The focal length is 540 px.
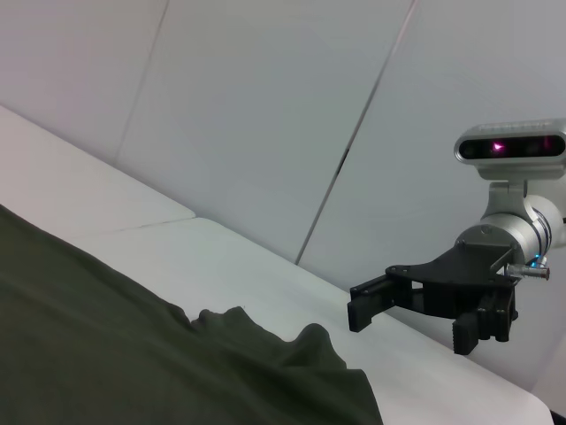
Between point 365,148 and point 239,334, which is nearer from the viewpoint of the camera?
point 239,334

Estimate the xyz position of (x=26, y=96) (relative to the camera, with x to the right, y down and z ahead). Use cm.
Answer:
(-47.1, -22.7, 102.5)

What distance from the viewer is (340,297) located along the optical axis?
2.659 ft

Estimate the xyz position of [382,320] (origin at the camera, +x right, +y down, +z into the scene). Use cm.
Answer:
(15.4, 15.2, 79.2)

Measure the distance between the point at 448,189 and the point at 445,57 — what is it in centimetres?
19.0

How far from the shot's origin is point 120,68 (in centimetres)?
95.7

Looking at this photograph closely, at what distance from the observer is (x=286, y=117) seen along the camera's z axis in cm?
86.8

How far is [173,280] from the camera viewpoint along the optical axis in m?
0.626

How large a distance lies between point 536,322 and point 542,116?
0.949ft

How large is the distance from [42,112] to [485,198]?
0.793 metres

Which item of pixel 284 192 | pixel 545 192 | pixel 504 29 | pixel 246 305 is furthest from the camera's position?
pixel 284 192

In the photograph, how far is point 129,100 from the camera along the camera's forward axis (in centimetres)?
95.9

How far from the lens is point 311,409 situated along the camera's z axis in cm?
46.5

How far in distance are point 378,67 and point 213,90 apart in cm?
27.4

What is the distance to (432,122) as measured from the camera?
2.610ft

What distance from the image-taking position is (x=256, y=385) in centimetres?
46.2

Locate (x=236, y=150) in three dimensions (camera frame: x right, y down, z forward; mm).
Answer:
(-68, -111, 902)

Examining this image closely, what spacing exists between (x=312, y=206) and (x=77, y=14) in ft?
1.796

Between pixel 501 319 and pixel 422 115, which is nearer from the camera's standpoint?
pixel 501 319

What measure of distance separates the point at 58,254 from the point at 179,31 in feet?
1.649

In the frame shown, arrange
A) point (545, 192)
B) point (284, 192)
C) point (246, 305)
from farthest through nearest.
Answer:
point (284, 192), point (246, 305), point (545, 192)

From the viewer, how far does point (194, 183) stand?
36.72 inches

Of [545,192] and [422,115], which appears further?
[422,115]
